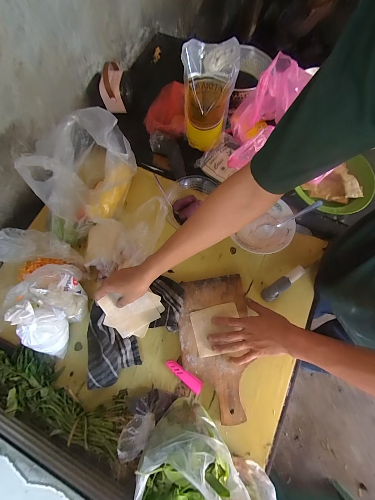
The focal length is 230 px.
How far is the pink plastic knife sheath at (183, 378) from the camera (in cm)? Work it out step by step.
Opposite edges: (167, 361), (200, 391)
Physical size across the line of sight ~ 9.8 cm
Size in pixels = sqrt((200 - 167)**2 + (391 - 361)**2) = 45 px
Depth = focal length * physical size / size in pixels = 230 * 9.8 / 45 = 50.1 cm
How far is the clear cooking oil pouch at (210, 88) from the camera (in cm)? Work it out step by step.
Opposite edges: (203, 42), (205, 152)
Physical size across the line of sight ~ 26.3 cm
Size in pixels = sqrt((205 - 203)**2 + (152 - 42)**2) = 110 px
Depth = focal length * physical size / size in pixels = 230 * 26.3 / 110 = 55.0 cm
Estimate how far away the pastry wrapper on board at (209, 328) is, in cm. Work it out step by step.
Opposite edges: (209, 307), (221, 354)
Physical size across the line of sight ~ 11.1 cm
Size in pixels = sqrt((221 - 209)**2 + (354 - 307)**2) = 49 px
Depth = focal length * physical size / size in pixels = 230 * 11.1 / 49 = 52.1 cm
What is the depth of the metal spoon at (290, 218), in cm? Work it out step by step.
Opposite edges: (257, 229), (322, 202)
Physical size across the line of sight ~ 17.0 cm
Size in pixels = sqrt((322 - 257)**2 + (229 - 202)**2) = 70 px
Depth = focal length * physical size / size in pixels = 230 * 17.0 / 70 = 55.9 cm
